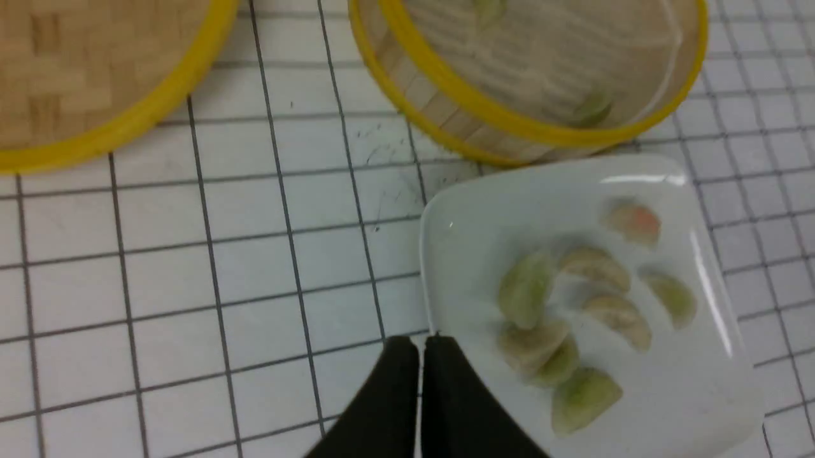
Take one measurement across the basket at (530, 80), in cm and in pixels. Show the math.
Real span: about 21.5 cm
Edges: (377, 83), (693, 83)
Apparent span = 693 - 377 = 316 px
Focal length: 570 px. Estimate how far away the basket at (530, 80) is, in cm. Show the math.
Distance from the camera = focal length * real span / apparent span = 570 * 21.5 / 316 = 38.8 cm
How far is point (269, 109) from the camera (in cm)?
37.3
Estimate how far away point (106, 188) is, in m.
0.332
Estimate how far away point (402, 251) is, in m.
0.379
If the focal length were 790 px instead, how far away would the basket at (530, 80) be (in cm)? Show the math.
Distance from the camera = focal length * real span / apparent span = 790 * 21.5 / 316 = 53.8 cm
